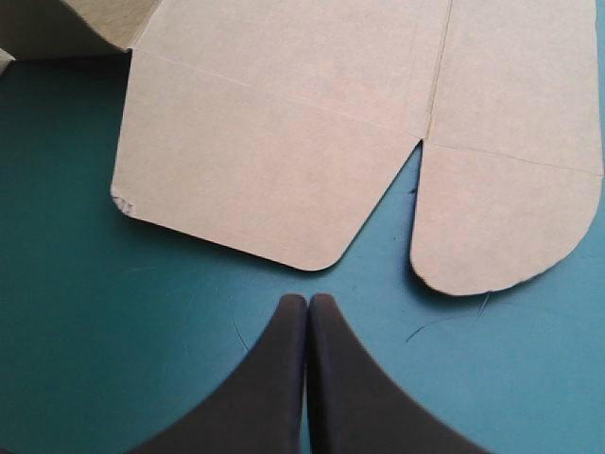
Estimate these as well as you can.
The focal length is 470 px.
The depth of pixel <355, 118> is 28.3 centimetres.
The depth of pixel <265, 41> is 30.7 centimetres.
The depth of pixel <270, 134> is 27.9 centimetres.
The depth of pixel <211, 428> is 6.4 centimetres.
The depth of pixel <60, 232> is 25.4 centimetres.
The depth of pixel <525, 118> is 28.3 centimetres.
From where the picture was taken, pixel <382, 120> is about 28.3 centimetres away.
